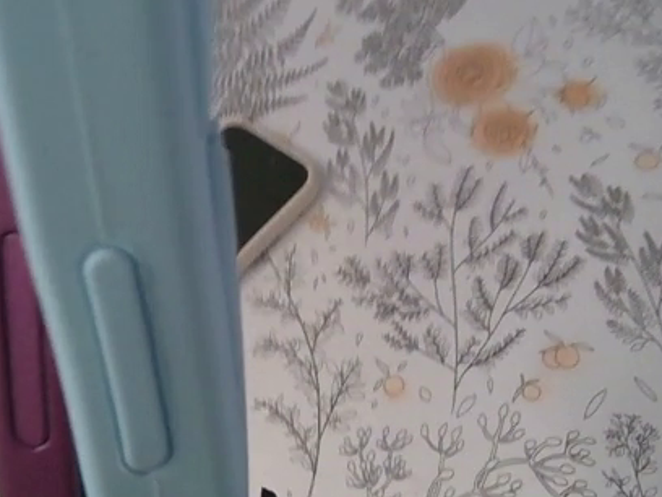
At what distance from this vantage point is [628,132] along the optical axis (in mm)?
341

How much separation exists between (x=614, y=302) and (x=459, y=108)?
0.419 ft

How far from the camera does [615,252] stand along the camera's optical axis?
1.026ft

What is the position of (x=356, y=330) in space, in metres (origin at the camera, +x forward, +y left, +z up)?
(0.322, -0.010, -0.038)

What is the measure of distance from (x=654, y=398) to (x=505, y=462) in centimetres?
6.0

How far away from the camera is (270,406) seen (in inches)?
12.34

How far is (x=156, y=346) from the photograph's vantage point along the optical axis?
1.84 inches

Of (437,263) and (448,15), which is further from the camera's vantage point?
(448,15)

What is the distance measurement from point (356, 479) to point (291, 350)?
0.224 feet

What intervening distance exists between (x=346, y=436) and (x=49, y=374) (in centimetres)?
25.6

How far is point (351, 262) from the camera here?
0.342 metres

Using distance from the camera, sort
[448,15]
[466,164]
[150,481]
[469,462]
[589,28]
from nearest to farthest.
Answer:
1. [150,481]
2. [469,462]
3. [466,164]
4. [589,28]
5. [448,15]

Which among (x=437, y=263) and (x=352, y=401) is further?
(x=437, y=263)

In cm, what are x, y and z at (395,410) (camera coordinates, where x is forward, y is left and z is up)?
(29.9, -2.6, -6.9)

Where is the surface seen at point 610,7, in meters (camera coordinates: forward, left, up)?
(0.380, -0.137, 0.119)

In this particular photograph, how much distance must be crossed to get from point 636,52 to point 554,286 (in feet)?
0.428

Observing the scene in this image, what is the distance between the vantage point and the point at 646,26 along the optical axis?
369mm

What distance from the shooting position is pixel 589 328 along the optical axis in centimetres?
29.8

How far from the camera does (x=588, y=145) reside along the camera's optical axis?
34.3 centimetres

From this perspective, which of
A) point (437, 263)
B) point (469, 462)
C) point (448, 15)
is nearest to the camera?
point (469, 462)

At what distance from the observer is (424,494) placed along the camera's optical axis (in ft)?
0.912

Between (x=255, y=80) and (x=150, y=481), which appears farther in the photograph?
(x=255, y=80)

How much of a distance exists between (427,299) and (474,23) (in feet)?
0.545
